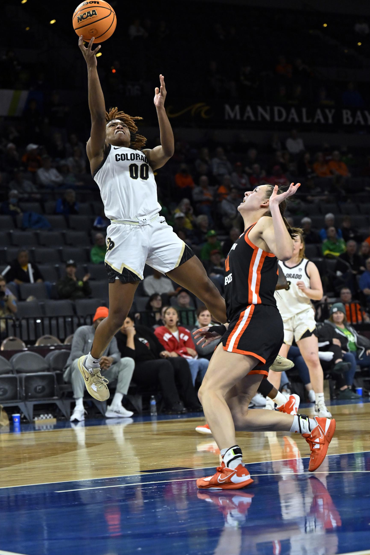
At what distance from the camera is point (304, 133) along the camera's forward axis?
21998mm

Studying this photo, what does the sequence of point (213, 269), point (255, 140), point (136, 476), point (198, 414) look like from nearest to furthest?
1. point (136, 476)
2. point (198, 414)
3. point (213, 269)
4. point (255, 140)

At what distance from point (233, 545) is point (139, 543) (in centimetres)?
39

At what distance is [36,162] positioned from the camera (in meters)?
16.9

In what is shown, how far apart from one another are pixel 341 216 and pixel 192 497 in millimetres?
14459

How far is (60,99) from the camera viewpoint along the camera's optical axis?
19.1 m

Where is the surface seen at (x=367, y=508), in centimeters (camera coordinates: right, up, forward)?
(83, -104, 366)

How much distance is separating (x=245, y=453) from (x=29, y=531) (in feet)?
9.21

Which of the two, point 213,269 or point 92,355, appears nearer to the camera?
point 92,355

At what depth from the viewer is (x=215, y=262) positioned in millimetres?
14253

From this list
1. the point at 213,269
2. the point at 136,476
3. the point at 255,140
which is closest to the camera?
the point at 136,476

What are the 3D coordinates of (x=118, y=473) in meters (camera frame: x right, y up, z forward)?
(-0.44, -1.31, 5.40)

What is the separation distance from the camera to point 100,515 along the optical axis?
390 cm

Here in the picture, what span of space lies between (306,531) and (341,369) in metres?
8.39

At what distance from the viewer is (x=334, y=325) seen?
1188 cm

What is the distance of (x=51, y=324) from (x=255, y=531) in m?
9.45

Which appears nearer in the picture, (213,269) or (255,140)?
(213,269)

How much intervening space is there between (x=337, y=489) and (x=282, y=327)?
3.41ft

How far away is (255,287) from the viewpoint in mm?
4782

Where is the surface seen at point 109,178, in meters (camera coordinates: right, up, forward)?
(-0.53, 0.70, 5.68)

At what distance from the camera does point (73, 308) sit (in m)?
12.9

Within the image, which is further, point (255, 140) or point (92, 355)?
point (255, 140)

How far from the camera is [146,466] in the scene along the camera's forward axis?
5.69m
